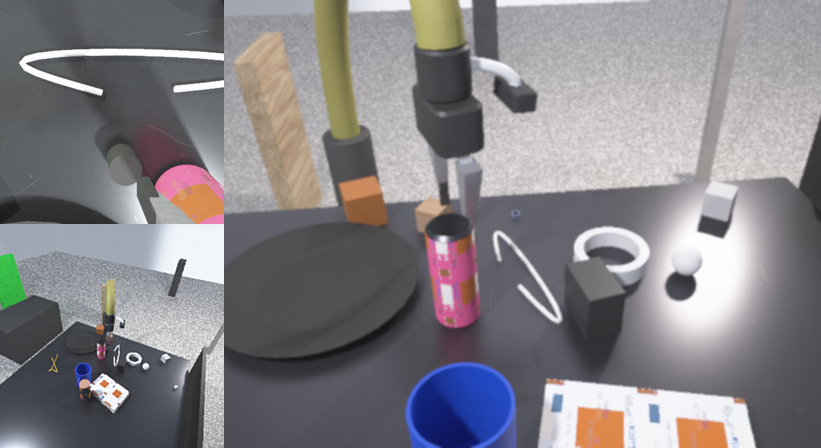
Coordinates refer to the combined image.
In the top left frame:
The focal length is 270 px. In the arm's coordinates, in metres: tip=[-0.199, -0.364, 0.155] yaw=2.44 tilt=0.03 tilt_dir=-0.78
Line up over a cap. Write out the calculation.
Cap: pixel (123, 164)
Going straight down, the gripper lands at: (72, 147)
Gap right in the image ≈ 0.040 m
Gap up in the image ≈ -0.005 m
Image right, in the arm's axes = (cos(yaw), sin(yaw)) = (cos(2.44), sin(2.44)) = (-0.764, 0.645)
Image up, in the arm's axes = (-sin(yaw), cos(yaw)) = (-0.645, -0.764)
Move = gap right · image right + gap up · image up = 0.040 · (-0.764, 0.645) + (-0.005) · (-0.645, -0.764) = (-0.027, 0.030) m
Goal = tip + move = (-0.199, -0.364) + (-0.027, 0.030) = (-0.226, -0.334) m
Length of the move = √((-0.027)² + 0.030²) = 0.040 m
Lined up to begin with (within 0.02 m)? 0.040 ≥ 0.02, so no
